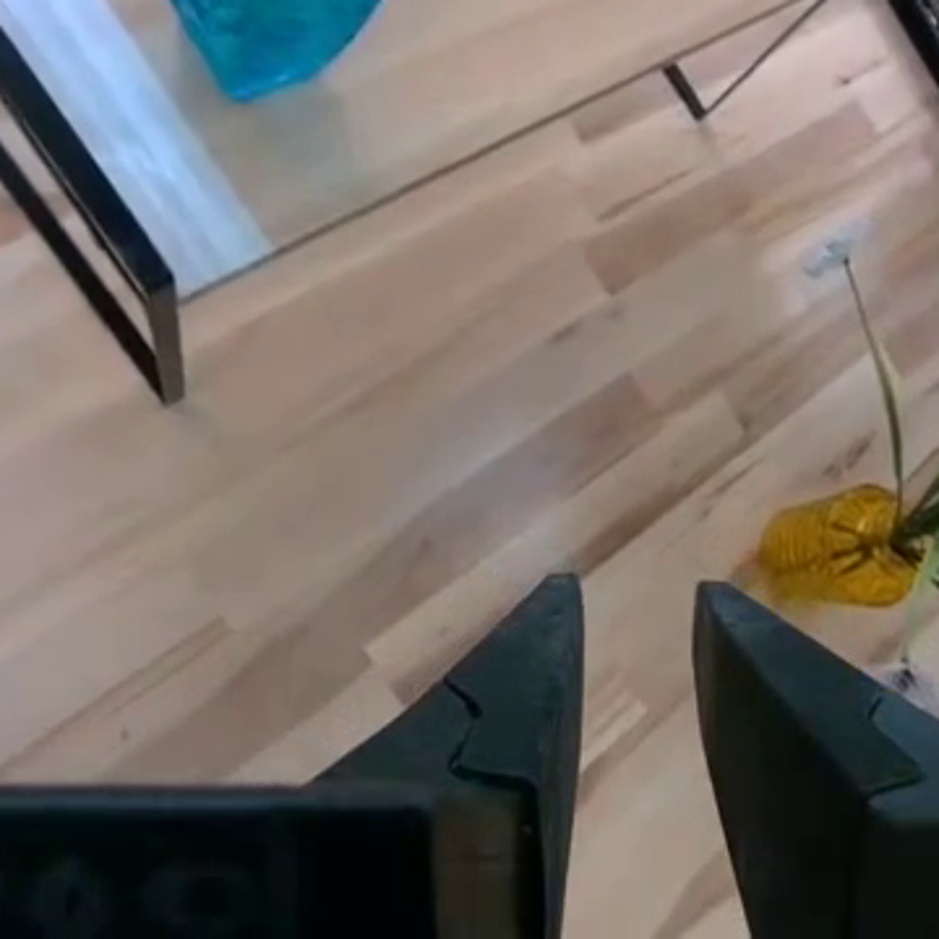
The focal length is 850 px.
To push the yellow vase at pixel (830, 559) away from the blue vase at pixel (267, 40), should I put my hand on the left or right side of the yellow vase at pixel (830, 559), as seen from the camera? Format: JSON

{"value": "left"}

To shift a digital zoom from framing the yellow vase at pixel (830, 559) to framing the blue vase at pixel (267, 40), which horizontal direction must the view pan in the image, right or left? Format: JSON

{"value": "left"}

In a depth map coloured red for near and blue for far, would the yellow vase at pixel (830, 559) be redder than the blue vase at pixel (267, 40)? Format: JSON

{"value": "no"}

